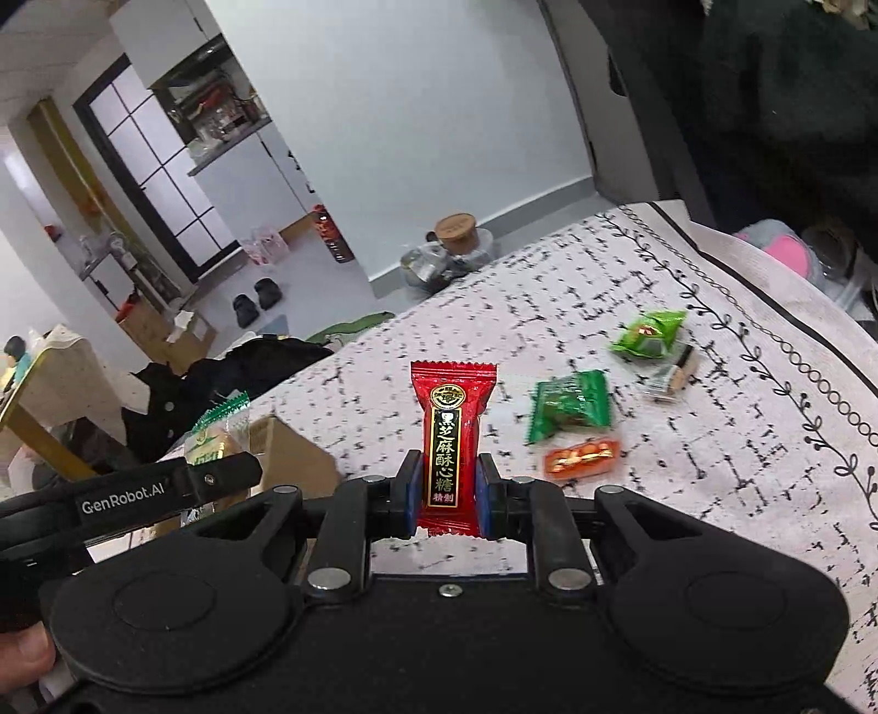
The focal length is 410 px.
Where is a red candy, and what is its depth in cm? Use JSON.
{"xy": [450, 445], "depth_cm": 13.3}
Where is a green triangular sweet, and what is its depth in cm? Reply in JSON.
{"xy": [649, 332], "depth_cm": 27.6}
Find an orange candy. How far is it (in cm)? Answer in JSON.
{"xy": [581, 458], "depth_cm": 25.1}
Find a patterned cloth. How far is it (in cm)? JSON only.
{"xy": [713, 439], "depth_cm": 22.5}
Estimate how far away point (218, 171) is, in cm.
197.4
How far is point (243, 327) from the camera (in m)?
1.77
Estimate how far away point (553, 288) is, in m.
0.39
